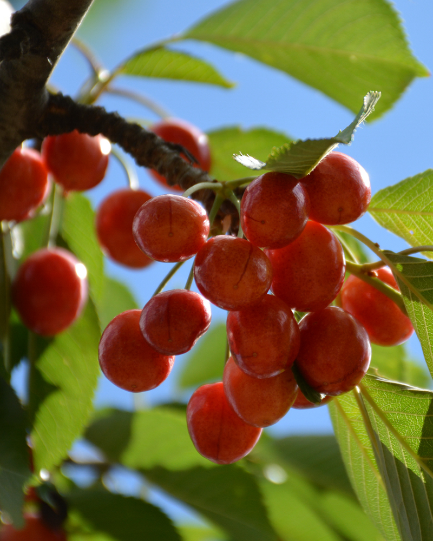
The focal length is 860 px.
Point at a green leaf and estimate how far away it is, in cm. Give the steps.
Position in the image: (63, 387)
Opposite edges: (39, 470), (89, 301)
Size in the image = sqrt((89 - 39)**2 + (470 - 301)**2) = 176 px
True size ~ 5.7 cm
Depth = focal length * true size / size in the image = 860 * 5.7 / 176 = 27.9 cm
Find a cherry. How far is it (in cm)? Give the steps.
Position in the image: (309, 269)
Opposite edges: (294, 308), (324, 228)
Size in the image = sqrt((324 - 294)**2 + (308 - 228)**2) = 85 px
True size ~ 1.9 cm
Depth = focal length * true size / size in the image = 860 * 1.9 / 85 = 19.2 cm
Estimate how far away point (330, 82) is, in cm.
29.6
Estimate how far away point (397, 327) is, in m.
0.210
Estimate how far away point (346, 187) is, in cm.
18.4
